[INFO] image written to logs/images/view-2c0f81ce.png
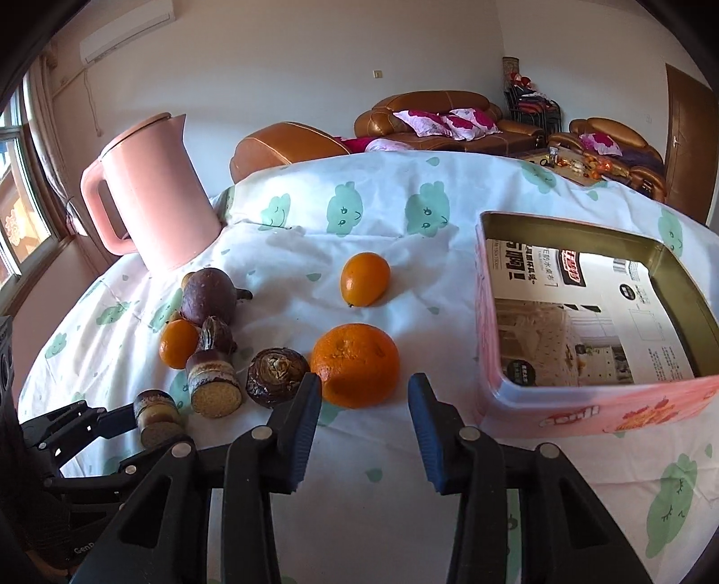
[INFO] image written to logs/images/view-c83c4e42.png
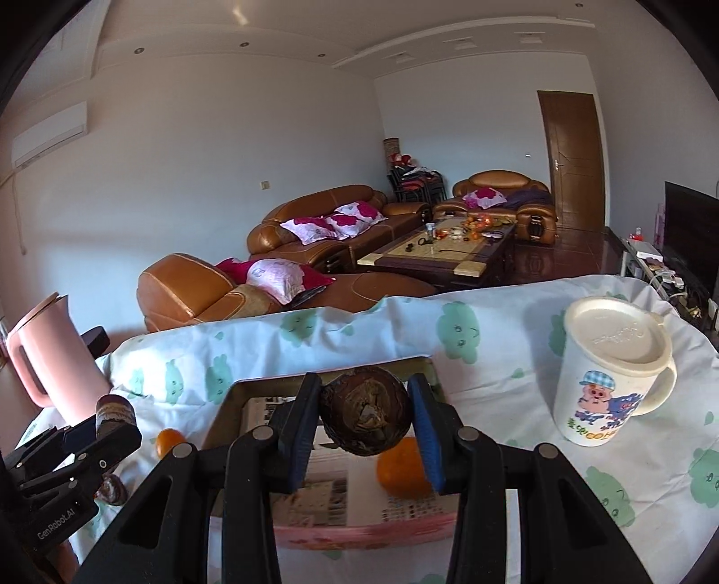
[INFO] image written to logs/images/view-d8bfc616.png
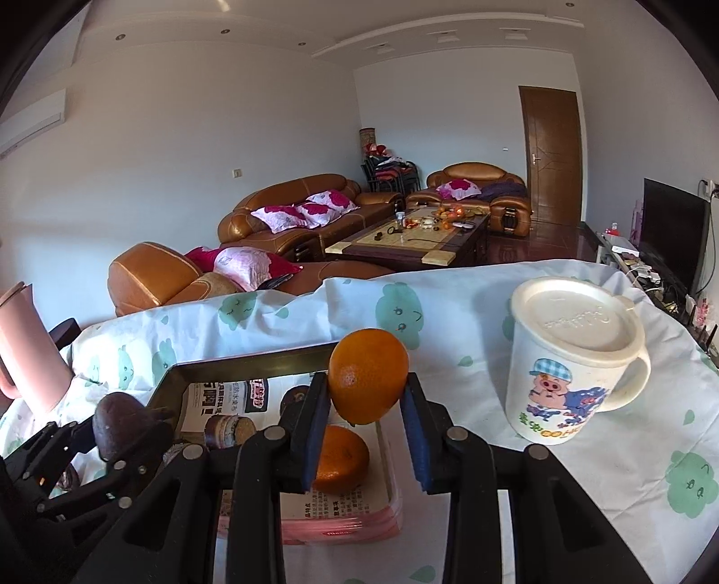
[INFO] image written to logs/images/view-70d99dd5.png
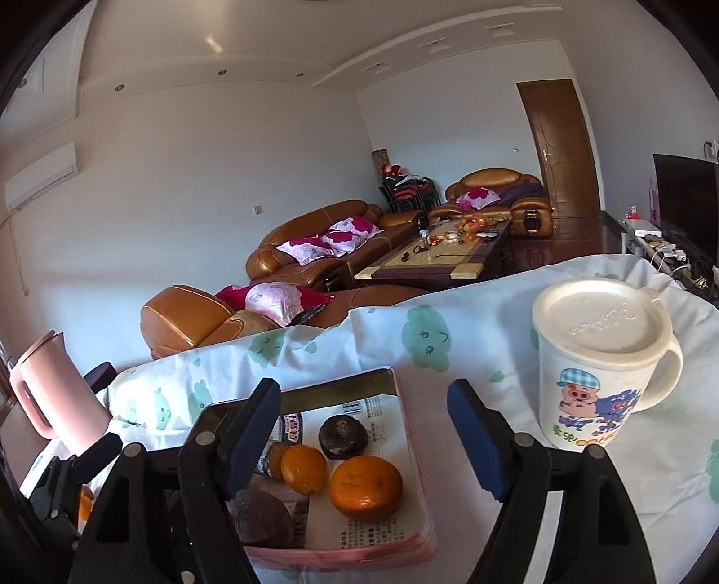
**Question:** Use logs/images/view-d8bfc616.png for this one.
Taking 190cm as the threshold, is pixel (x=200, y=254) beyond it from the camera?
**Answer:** No

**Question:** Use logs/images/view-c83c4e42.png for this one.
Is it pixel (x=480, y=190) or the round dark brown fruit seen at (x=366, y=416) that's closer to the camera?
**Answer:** The round dark brown fruit seen at (x=366, y=416)

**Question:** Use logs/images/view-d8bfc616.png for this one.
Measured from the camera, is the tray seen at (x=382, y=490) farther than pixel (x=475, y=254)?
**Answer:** No

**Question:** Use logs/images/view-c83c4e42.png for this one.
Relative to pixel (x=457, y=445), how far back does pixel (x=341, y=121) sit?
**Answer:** 314.6cm

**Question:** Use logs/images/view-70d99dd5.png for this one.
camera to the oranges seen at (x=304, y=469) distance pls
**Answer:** 16.8cm

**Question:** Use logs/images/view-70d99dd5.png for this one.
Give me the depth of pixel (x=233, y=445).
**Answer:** 6.8cm

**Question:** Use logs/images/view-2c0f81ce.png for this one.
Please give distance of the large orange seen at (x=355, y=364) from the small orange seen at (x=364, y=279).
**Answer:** 7.5cm

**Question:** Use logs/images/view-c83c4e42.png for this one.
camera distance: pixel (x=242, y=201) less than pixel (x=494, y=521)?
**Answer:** No

